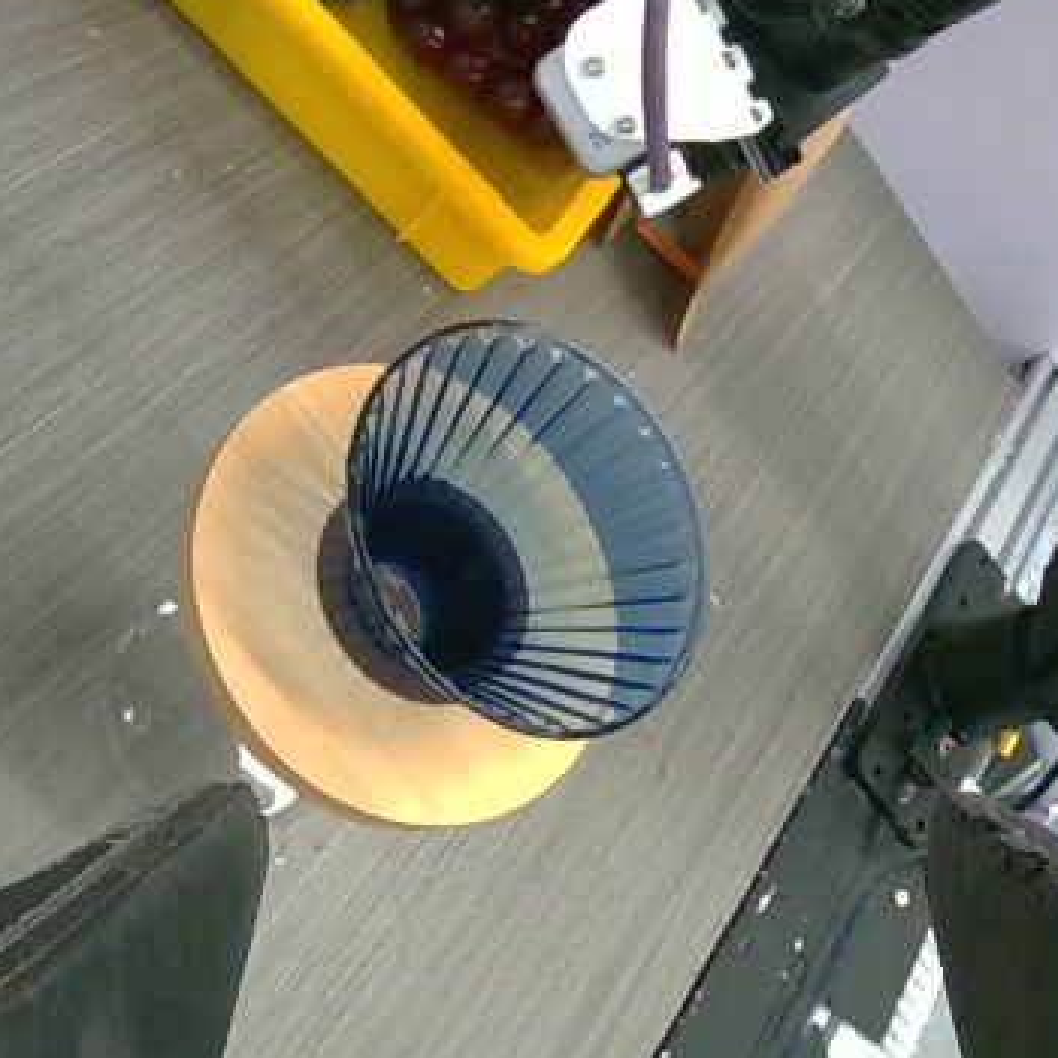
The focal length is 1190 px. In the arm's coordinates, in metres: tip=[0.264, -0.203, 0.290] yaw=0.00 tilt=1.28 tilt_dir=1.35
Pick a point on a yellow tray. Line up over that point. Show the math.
Yellow tray: at (476, 197)
Spot straight below the gripper: (56, 958)
Offset right in the image ≈ 0.096 m
Offset up in the image ≈ 0.283 m
Image right, in the arm's axes = (cos(yaw), sin(yaw)) = (cos(0.00), sin(0.00)) = (1.000, 0.000)
Image up, in the arm's axes = (-sin(yaw), cos(yaw)) = (0.000, 1.000)
Move = offset right × image right + offset up × image up = 0.096 × (1.000, 0.000) + 0.283 × (0.000, 1.000) = (0.096, 0.283) m
Target = tip + move = (0.264, -0.203) + (0.096, 0.283) = (0.360, 0.080) m
Length of the move = √(0.096² + 0.283²) = 0.299 m
Lined up already (within 0.02 m)? 0.299 ≥ 0.02, so no
